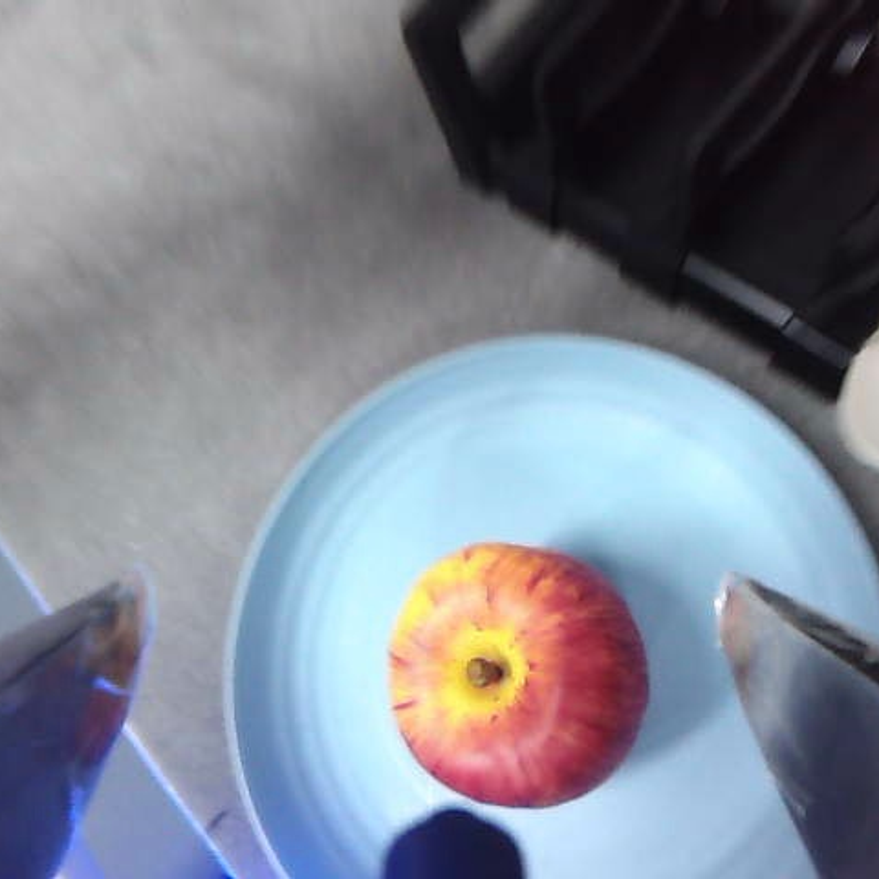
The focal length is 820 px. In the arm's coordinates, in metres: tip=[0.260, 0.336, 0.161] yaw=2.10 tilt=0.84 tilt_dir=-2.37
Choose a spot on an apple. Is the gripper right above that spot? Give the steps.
Apple: at (519, 672)
Where the gripper would land: (517, 672)
Error right in the image ≈ 0.000 m
Error up in the image ≈ 0.000 m
Image right, in the arm's axes = (cos(yaw), sin(yaw)) = (cos(2.10), sin(2.10)) = (-0.505, 0.863)
Image up, in the arm's axes = (-sin(yaw), cos(yaw)) = (-0.863, -0.505)
Move = error right · image right + error up · image up = 0.000 · (-0.505, 0.863) + 0.000 · (-0.863, -0.505) = (0.000, 0.000) m
Target = tip + move = (0.260, 0.336) + (0.000, 0.000) = (0.260, 0.336) m
Length of the move = √(0.000² + 0.000²) = 0.000 m
Lined up (within 0.02 m)? 0.000 < 0.02, so yes
